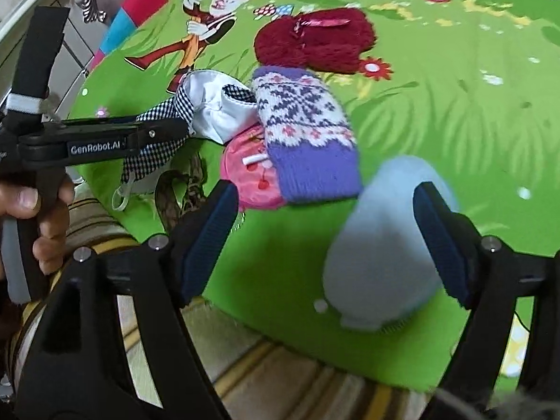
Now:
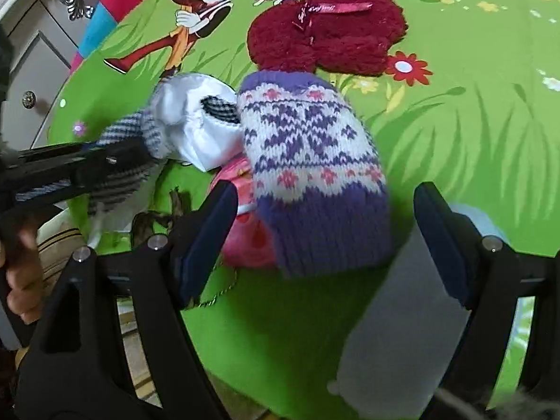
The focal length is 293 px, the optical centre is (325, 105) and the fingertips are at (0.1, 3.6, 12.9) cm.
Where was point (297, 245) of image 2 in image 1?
[294, 176]
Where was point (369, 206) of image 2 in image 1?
[344, 155]
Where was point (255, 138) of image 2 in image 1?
[267, 105]
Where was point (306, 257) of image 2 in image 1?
[301, 186]
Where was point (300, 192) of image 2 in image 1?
[297, 140]
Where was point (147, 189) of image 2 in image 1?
[172, 154]
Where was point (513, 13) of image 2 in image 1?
[465, 27]
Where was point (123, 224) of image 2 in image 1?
[150, 188]
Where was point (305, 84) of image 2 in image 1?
[299, 74]
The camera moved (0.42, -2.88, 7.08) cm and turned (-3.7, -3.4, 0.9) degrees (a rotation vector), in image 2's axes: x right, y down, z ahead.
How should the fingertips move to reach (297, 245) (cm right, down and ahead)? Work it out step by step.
Match in image 1: (294, 176)
Lens distortion: too large to triangulate
Estimated depth ≈ 12.0 cm
Right of the camera ≈ -1.3 cm
Down from the camera ≈ 6.3 cm
From the fingertips = (right, down, depth) - fingertips = (-1.3, 6.3, 12.0) - (0.1, 3.6, 12.9) = (-1.4, 2.7, -0.9) cm
If I closed now, would that point be between the fingertips? no
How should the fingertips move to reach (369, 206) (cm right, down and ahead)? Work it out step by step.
Match in image 1: (344, 155)
Lens distortion: small
Corrected for the turn = (344, 155) rotated by (3.7, 3.4, -0.9) degrees = (362, 135)
Disparity in y = 135 - 206 = -71 px
Pixels from centre = 135 - 105 = 30 px
Depth = (focal length × move down - pixels from centre × move ahead) / disparity = (293 × (-2.88) - 30 × 7.08) / (-71) = (-843.84 - 212.4) / (-71) = -1056.24 / (-71) = 14.9 cm
Right of the camera ≈ 2.3 cm
Down from the camera ≈ 5.4 cm
From the fingertips = (right, down, depth) - fingertips = (2.3, 5.4, 14.9) - (0.1, 3.6, 12.9) = (2.2, 1.8, 2.0) cm
If I closed now, would that point be between the fingertips? no
